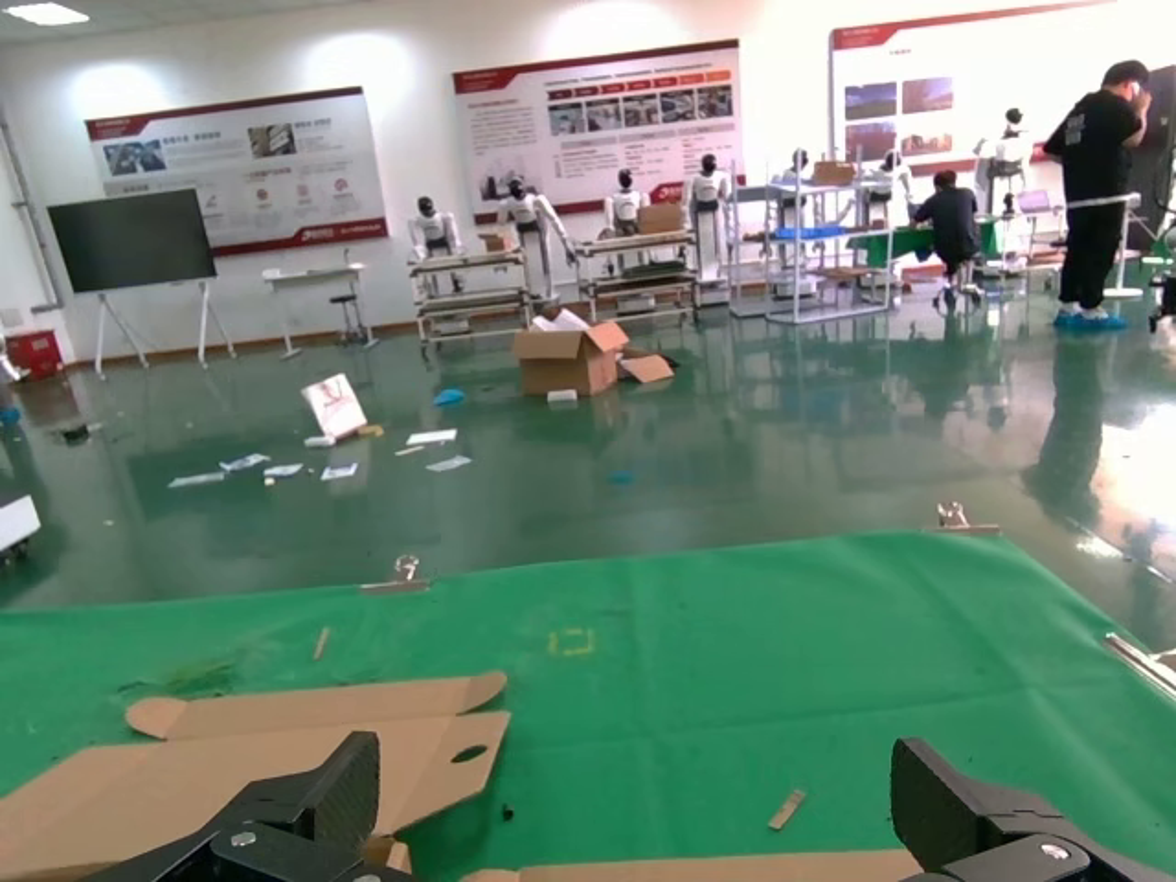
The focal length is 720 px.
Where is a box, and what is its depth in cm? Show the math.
Location: (557, 359)
Endpoints: (520, 366), (614, 356)
Apparent size = sqrt((614 - 520)^2 + (366 - 356)^2) = 95 px
Actual size: about 58.2 cm
Distance from the camera = focal length * actual size / apparent size = 720 * 58.2 / 95 = 441.1 cm
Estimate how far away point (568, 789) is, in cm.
46.8
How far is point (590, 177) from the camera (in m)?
7.026
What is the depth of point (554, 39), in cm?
666.1
